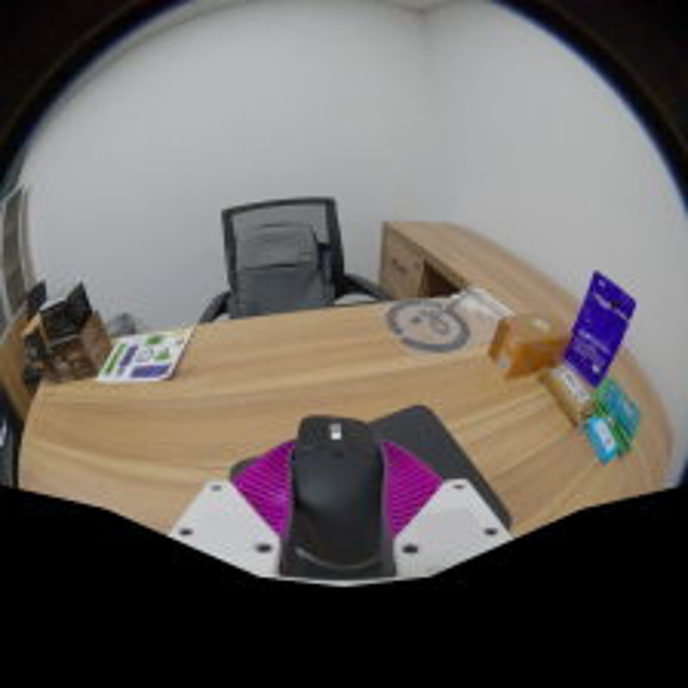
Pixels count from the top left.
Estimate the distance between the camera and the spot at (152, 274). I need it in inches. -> 53.2
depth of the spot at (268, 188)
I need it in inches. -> 50.2
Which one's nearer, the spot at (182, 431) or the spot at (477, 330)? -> spot at (182, 431)
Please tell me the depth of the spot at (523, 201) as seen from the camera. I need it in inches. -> 32.4
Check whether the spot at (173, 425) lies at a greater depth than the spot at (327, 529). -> yes
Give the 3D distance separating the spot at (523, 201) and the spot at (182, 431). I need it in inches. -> 51.8
